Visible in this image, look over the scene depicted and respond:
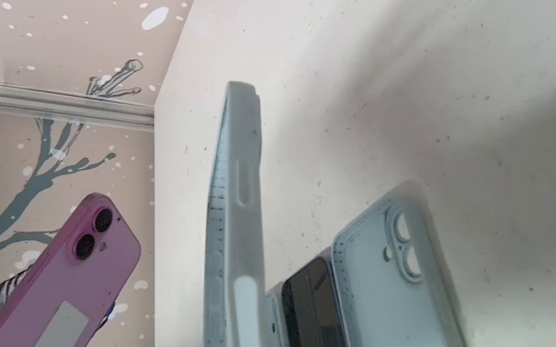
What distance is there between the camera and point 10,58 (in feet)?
2.564

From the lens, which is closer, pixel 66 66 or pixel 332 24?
pixel 332 24

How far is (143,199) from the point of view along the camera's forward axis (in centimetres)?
91.7

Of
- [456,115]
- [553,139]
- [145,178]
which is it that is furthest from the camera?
[145,178]

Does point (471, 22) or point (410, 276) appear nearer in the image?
point (471, 22)

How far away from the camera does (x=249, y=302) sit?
0.343 feet

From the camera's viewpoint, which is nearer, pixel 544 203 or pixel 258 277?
pixel 258 277

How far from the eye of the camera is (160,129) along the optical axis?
0.862 m

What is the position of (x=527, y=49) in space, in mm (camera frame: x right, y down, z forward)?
(101, -48, 185)

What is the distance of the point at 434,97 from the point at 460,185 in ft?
0.150

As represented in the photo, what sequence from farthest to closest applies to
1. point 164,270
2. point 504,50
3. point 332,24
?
point 164,270 > point 332,24 > point 504,50

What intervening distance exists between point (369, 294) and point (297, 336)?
79 millimetres

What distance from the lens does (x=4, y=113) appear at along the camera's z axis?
85.4cm

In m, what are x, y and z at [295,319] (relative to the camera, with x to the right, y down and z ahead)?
(0.012, 0.098, 0.316)

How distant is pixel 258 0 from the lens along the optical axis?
1.468 feet

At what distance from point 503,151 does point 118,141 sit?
2.857ft

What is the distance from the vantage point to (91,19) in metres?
0.729

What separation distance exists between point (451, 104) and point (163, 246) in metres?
0.622

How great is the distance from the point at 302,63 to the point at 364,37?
0.081m

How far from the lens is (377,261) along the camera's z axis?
25.3 cm

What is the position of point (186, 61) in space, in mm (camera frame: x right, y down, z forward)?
(-151, -172, 709)

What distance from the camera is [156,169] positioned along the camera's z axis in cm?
86.3

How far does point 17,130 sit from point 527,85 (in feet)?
3.007
